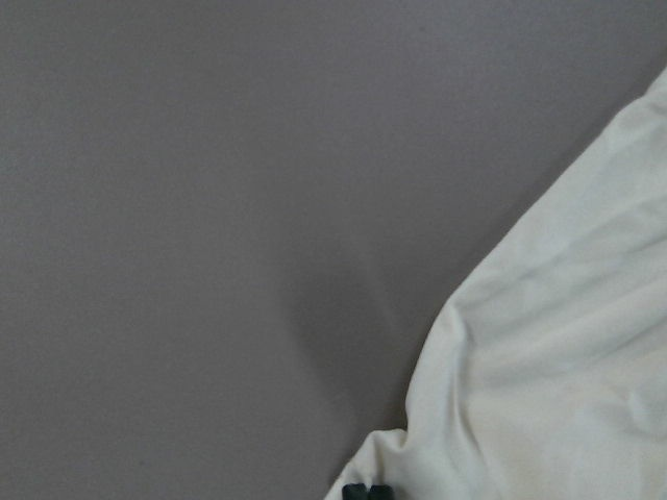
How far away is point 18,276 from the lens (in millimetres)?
167

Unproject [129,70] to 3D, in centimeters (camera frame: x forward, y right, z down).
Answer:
(17.5, -7.4, -6.6)

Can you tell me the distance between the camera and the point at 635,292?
17.5cm

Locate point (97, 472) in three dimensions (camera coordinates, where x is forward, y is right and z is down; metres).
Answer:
(0.164, -0.080, 0.074)

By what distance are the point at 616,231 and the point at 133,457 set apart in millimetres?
188

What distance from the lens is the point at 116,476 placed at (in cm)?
16.4

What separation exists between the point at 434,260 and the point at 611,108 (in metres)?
0.091

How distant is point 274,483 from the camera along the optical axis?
16.7 cm

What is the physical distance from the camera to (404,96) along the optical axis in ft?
0.589

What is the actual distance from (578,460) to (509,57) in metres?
0.149

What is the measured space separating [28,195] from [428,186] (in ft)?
0.466

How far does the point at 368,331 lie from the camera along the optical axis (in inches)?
6.79

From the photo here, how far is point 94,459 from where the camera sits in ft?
0.538

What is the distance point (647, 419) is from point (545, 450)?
0.039 meters

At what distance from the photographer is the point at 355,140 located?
0.582 feet

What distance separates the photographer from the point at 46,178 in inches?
6.69

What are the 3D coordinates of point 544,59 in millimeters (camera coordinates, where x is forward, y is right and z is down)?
(184, 80, -73)

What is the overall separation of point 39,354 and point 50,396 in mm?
15
